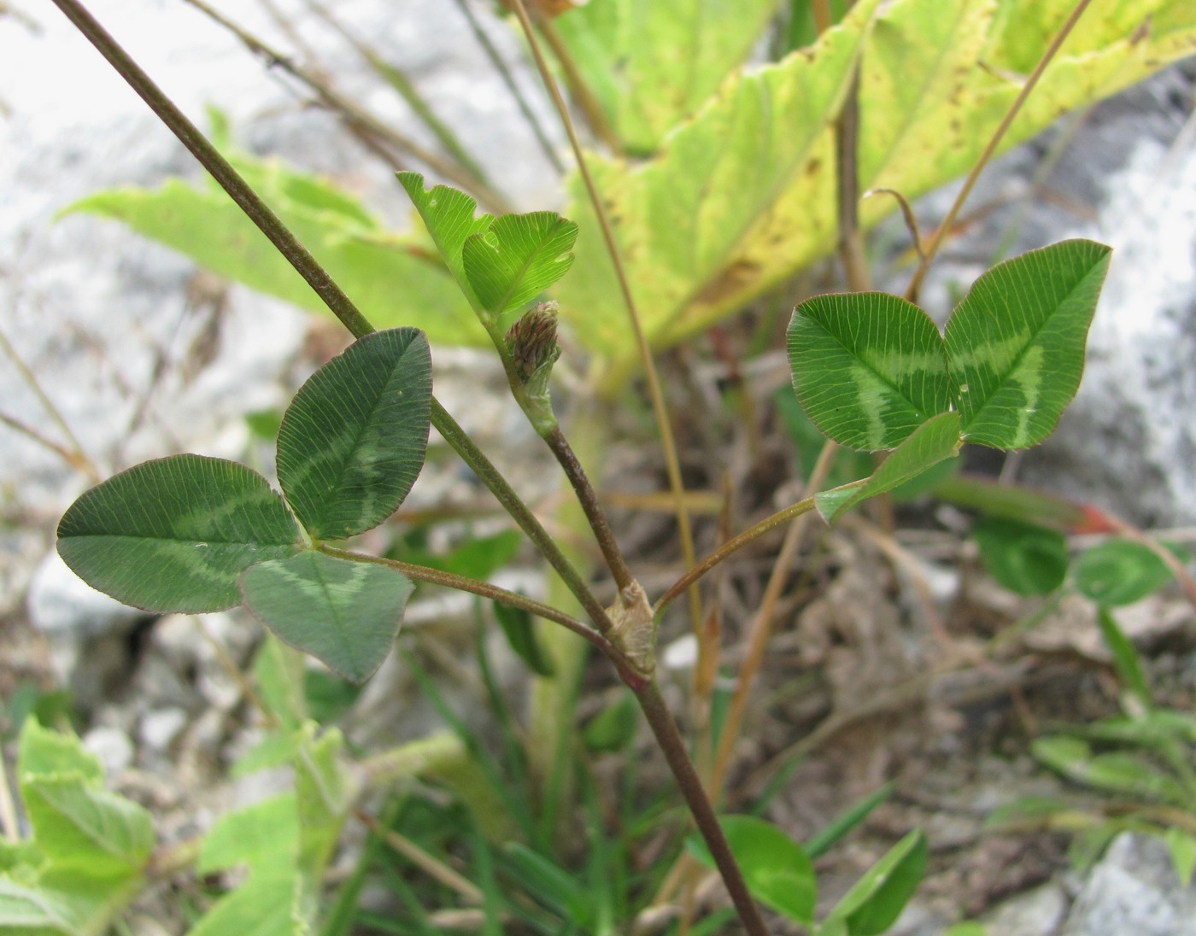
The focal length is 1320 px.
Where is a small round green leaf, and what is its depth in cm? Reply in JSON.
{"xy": [176, 532], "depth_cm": 11.5}
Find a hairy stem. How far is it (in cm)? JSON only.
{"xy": [733, 547], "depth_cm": 12.0}
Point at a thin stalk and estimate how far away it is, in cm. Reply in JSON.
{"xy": [763, 627], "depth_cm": 17.2}
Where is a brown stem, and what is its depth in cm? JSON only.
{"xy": [476, 591], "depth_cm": 11.5}
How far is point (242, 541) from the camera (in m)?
0.117
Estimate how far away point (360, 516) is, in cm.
11.5
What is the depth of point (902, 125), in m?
0.186
